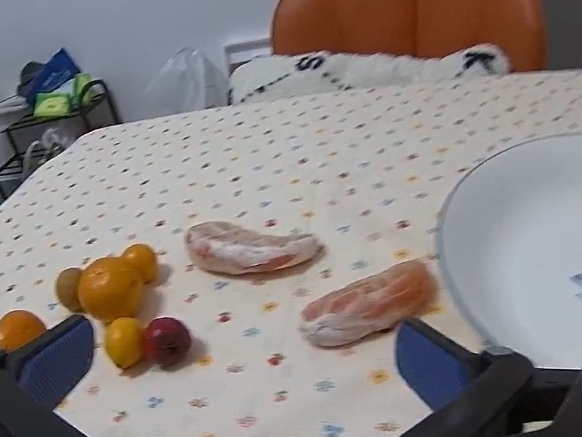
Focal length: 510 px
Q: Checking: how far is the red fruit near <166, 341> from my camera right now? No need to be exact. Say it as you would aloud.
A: Twenty-five centimetres
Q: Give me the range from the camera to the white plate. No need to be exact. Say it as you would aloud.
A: Twenty-four centimetres
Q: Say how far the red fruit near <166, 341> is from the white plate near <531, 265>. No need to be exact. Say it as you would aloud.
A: Twenty centimetres
